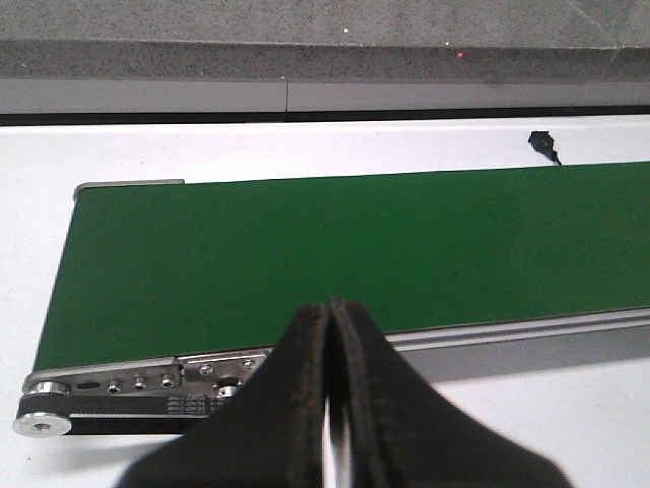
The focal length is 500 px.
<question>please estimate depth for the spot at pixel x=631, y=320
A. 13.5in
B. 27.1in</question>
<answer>A. 13.5in</answer>
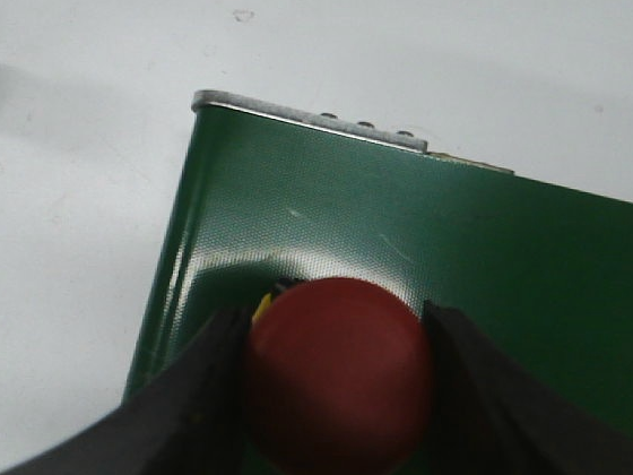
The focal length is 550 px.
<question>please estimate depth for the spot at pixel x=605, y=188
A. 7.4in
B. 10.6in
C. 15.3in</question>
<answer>B. 10.6in</answer>
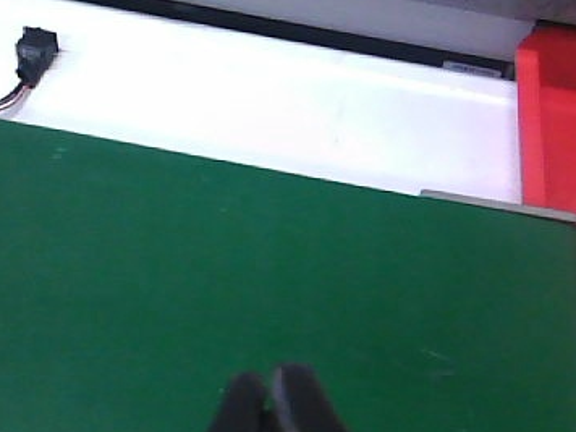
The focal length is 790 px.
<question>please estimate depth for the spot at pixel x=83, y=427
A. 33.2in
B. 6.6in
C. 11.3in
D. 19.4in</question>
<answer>C. 11.3in</answer>
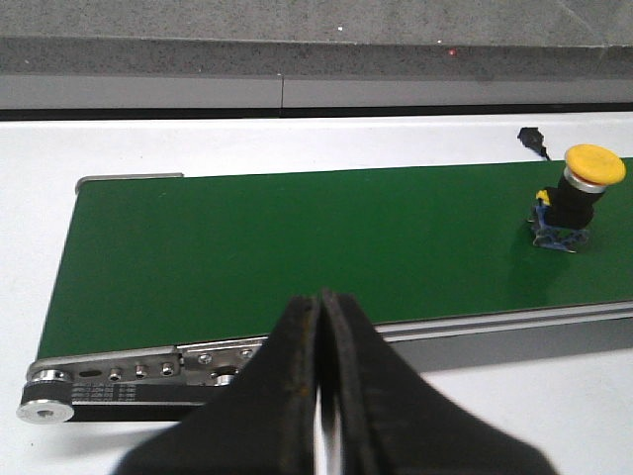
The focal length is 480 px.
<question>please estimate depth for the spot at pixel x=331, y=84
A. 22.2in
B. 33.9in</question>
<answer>A. 22.2in</answer>
